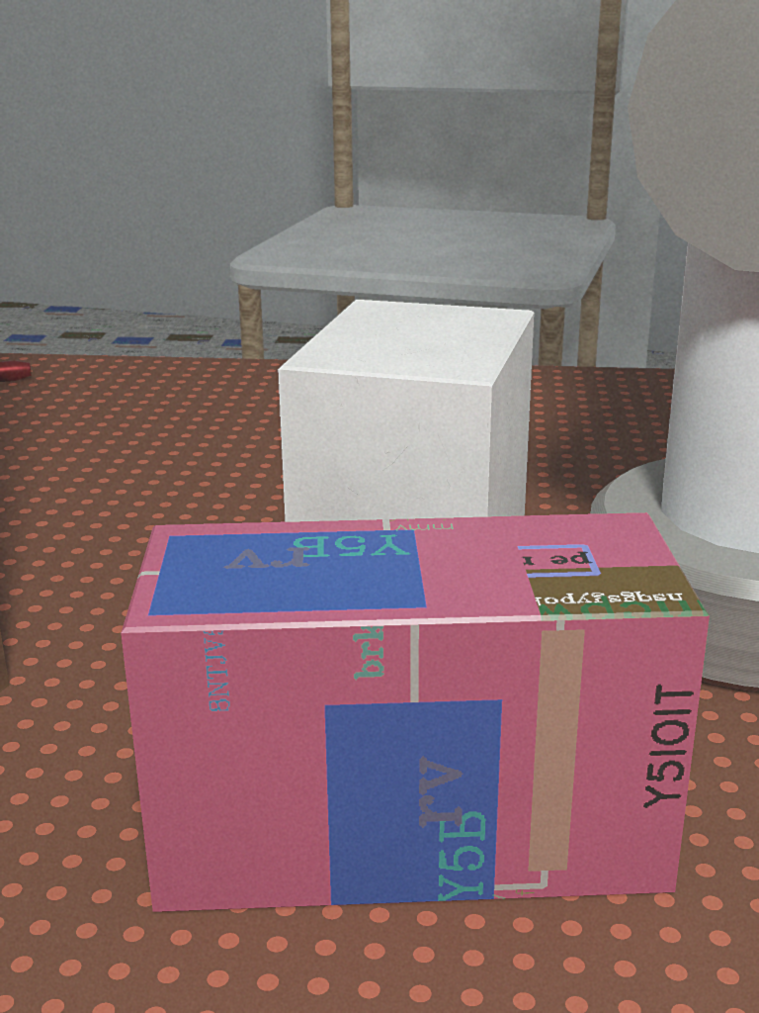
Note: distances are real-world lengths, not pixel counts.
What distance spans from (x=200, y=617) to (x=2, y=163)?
2978 millimetres

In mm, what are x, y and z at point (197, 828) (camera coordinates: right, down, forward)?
(-38, 67, 248)

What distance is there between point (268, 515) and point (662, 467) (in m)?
0.15

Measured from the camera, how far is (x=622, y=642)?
23.3 cm

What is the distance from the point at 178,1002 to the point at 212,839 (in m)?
0.03

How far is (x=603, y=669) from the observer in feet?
0.77

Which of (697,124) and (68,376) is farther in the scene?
(68,376)

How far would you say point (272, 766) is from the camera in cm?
24.2

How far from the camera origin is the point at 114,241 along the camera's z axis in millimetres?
2931

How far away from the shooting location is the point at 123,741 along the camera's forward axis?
31.5cm

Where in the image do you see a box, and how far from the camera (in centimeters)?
[412, 709], 23.8 centimeters

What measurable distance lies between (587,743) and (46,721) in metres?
0.16

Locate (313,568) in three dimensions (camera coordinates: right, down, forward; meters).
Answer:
(-0.014, 0.013, 0.250)

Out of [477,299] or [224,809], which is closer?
[224,809]

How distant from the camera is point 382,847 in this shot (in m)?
0.25

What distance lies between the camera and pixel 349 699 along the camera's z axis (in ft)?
0.78

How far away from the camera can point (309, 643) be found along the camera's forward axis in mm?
230

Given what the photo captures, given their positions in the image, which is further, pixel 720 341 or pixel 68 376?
pixel 68 376
